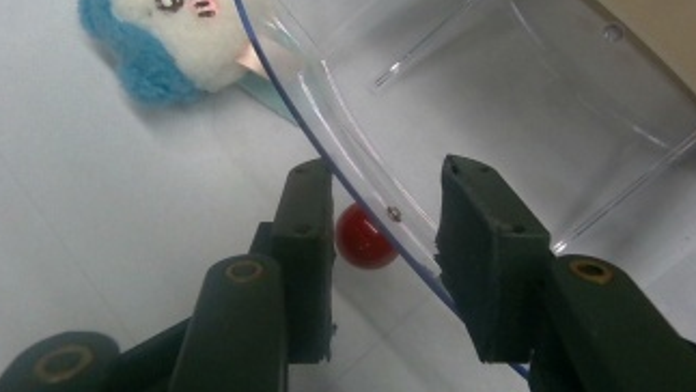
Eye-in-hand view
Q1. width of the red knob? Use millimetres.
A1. 14 mm

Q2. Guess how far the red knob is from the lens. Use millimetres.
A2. 92 mm

